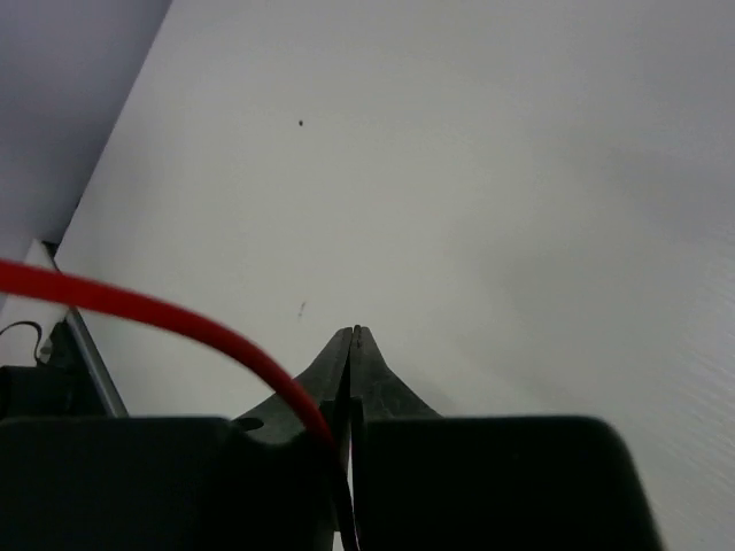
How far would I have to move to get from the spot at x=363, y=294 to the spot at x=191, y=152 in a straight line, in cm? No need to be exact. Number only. 26
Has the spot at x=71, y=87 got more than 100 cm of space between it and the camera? Nope.
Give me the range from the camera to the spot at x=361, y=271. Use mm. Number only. 276
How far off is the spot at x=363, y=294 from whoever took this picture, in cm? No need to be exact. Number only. 27
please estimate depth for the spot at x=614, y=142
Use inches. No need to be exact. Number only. 8
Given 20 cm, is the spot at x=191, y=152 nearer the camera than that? Nope.
